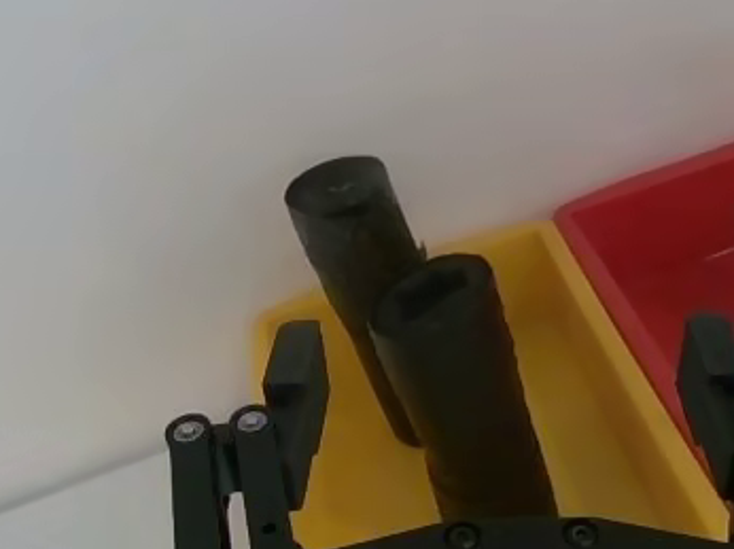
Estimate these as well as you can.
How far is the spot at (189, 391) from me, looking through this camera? 49.0 centimeters
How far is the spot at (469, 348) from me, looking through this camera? 28.9 centimeters
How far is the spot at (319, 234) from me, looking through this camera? 37.2 centimeters
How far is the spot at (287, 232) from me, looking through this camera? 44.8 centimeters
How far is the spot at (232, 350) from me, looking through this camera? 47.9 centimeters
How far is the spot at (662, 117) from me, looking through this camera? 46.8 centimeters
